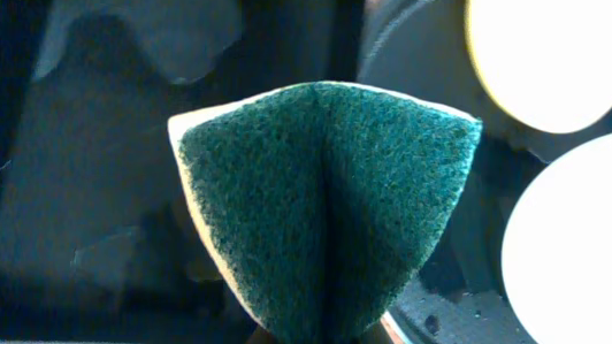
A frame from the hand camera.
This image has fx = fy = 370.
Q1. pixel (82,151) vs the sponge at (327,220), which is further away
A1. Pixel (82,151).

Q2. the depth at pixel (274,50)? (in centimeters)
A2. 25.6 cm.

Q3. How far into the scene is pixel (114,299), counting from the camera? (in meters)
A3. 0.206 m.

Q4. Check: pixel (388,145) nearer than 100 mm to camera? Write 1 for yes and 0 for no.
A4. 1

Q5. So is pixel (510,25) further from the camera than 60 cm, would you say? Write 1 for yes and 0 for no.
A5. 0

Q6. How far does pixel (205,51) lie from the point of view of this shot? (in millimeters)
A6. 240 mm.

